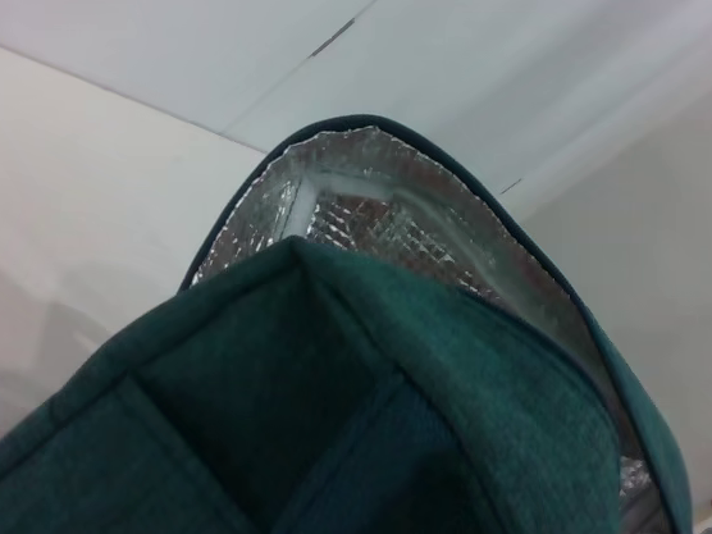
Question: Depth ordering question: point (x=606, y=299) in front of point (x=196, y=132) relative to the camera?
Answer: No.

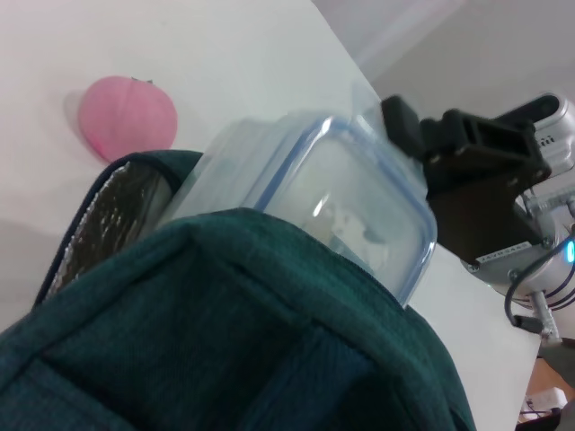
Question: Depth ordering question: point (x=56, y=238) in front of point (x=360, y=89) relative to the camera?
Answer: Yes.

